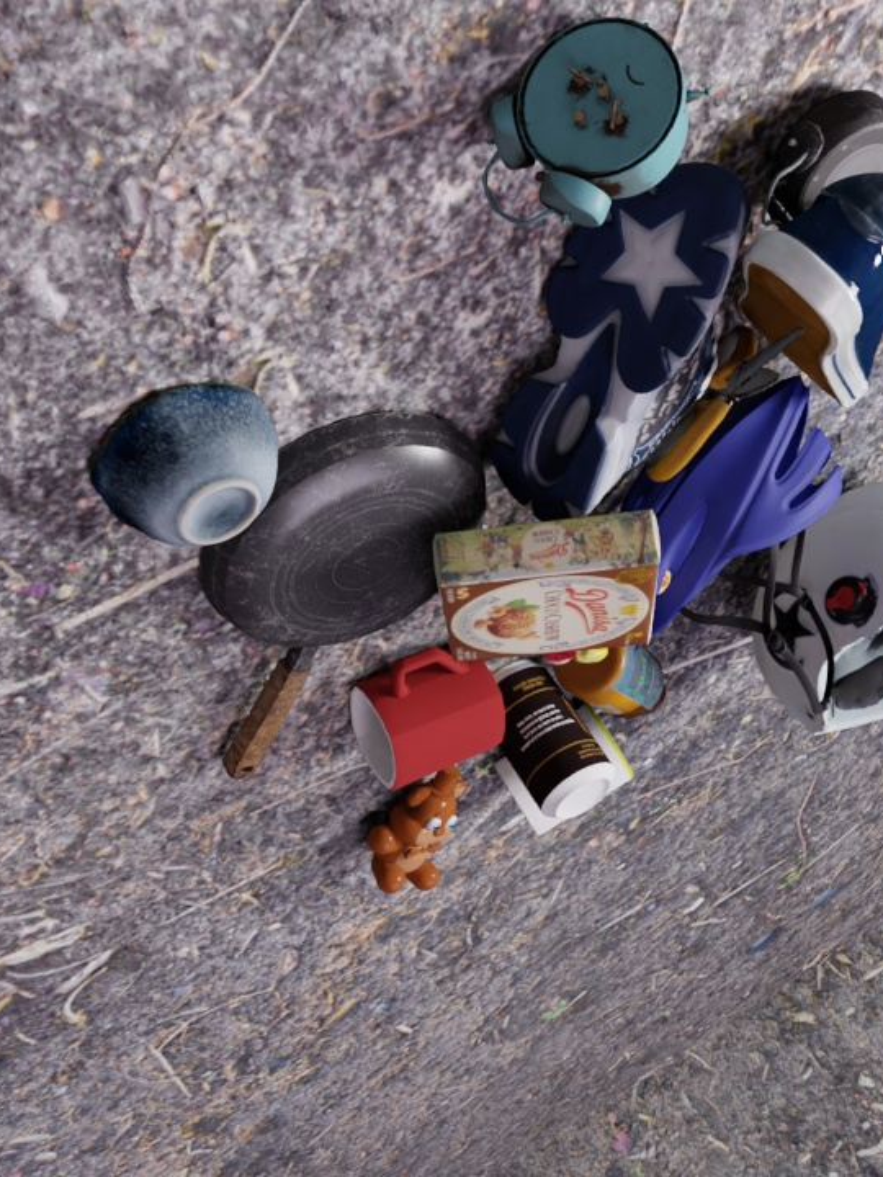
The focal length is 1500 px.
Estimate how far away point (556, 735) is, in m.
1.237
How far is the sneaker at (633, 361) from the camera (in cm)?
97.1
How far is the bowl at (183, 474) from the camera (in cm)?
85.0
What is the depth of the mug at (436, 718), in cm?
116.8
